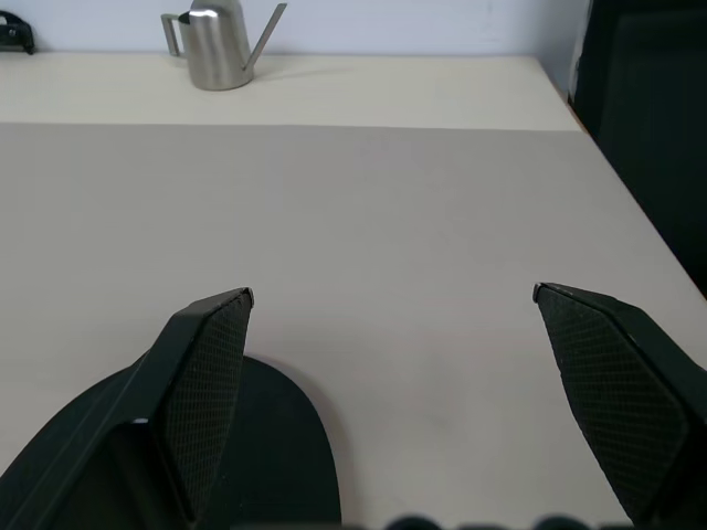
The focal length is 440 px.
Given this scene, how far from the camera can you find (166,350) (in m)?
0.069

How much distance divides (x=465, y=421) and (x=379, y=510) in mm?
58

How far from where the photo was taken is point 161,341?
71mm

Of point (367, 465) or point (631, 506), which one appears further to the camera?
point (367, 465)

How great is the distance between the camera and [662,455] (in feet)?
0.207

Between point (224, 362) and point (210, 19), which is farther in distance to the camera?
point (210, 19)

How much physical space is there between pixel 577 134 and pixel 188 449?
49.7cm

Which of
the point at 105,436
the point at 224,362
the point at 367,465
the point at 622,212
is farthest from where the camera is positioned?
the point at 622,212

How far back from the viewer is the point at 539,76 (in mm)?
571

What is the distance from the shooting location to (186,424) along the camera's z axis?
66 millimetres

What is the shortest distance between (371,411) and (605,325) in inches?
6.45

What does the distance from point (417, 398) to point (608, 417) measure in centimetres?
15.6

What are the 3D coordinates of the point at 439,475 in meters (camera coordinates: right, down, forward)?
(0.042, 0.095, 0.198)

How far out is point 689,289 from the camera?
0.280m

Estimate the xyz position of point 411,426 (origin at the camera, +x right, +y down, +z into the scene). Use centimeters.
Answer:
(3.1, 8.0, 21.6)

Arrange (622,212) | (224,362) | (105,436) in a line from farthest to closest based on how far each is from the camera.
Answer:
(622,212)
(224,362)
(105,436)

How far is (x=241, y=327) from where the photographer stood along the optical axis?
0.098 metres

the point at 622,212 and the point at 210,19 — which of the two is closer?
the point at 622,212

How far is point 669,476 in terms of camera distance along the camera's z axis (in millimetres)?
62

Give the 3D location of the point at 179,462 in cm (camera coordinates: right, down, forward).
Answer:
(-2.5, 2.9, 6.3)

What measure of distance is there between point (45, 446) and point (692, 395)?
23.1 centimetres

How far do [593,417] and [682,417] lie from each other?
22 mm

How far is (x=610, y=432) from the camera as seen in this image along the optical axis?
0.075m
